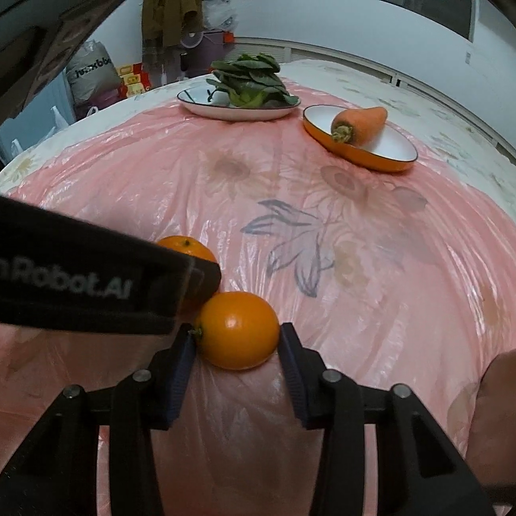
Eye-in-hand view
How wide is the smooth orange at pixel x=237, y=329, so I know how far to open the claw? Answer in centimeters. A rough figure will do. About 4 cm
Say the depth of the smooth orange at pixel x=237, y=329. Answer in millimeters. About 100 mm
